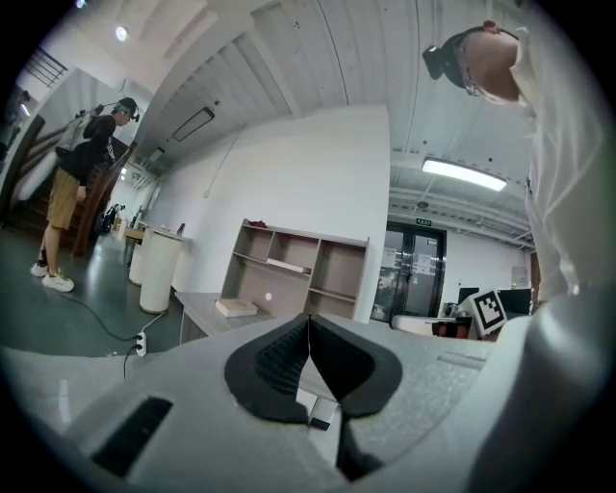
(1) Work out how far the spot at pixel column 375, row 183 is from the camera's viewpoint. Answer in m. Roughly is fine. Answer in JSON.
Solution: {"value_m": 0.9}
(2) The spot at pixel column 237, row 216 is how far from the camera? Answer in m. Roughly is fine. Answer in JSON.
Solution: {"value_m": 1.3}
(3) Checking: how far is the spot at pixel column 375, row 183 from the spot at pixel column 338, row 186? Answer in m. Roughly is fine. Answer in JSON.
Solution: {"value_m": 0.3}
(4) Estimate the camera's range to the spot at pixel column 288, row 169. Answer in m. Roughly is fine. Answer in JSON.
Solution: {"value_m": 1.2}
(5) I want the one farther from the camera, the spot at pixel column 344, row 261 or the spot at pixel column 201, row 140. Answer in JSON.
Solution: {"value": "spot at pixel column 201, row 140"}
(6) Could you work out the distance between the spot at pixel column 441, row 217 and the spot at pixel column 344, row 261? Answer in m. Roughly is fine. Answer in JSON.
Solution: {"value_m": 3.7}
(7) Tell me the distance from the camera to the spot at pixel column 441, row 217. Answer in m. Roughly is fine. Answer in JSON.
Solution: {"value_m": 2.8}
